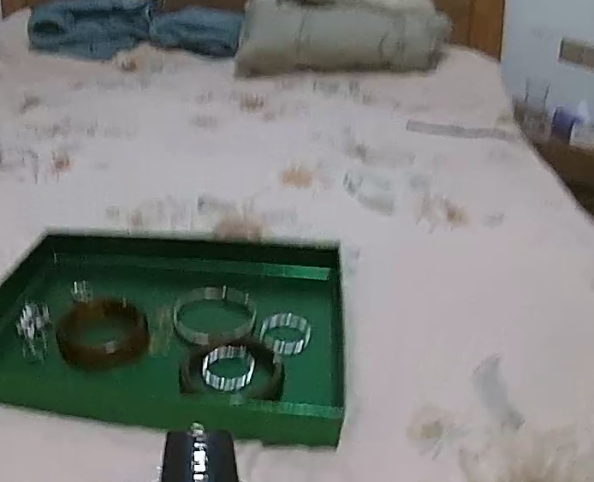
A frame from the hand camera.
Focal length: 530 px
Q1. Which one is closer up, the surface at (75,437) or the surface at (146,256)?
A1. the surface at (75,437)

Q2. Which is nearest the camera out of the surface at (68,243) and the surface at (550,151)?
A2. the surface at (68,243)

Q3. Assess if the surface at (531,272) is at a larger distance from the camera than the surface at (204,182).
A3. nope

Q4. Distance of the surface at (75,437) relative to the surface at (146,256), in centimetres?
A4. approx. 22.9 cm

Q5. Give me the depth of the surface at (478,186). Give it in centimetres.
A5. approx. 76.8 cm

